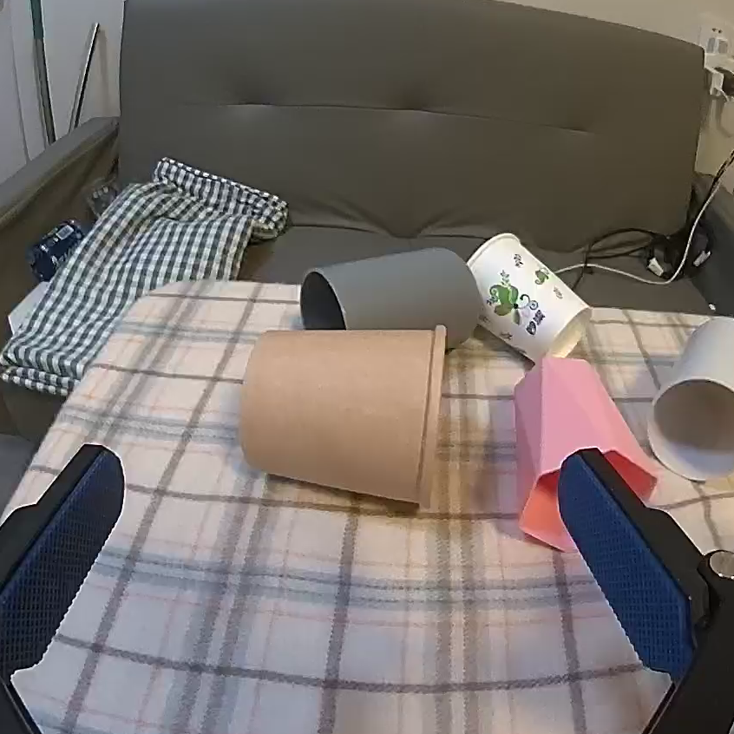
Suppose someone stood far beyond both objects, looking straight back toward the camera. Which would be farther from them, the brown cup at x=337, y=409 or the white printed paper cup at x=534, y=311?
The brown cup.
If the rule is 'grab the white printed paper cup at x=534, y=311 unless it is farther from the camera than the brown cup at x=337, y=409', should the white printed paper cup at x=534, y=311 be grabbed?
No.
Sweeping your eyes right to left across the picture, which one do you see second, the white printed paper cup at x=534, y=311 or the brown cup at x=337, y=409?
The brown cup.
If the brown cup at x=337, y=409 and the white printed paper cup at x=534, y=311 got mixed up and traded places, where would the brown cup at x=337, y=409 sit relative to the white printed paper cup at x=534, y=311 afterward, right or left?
Right.
